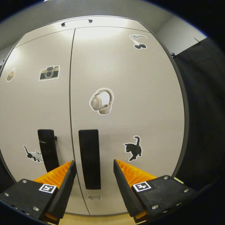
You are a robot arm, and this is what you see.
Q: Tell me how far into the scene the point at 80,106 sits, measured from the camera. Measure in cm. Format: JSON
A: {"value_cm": 18.0}
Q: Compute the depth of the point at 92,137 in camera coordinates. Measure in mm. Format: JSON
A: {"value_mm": 150}
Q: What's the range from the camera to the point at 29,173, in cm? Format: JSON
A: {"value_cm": 14.4}
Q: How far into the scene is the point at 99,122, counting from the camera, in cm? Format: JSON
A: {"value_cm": 18.2}
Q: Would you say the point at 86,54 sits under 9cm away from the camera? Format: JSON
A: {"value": false}
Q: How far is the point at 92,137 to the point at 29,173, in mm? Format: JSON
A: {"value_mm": 224}
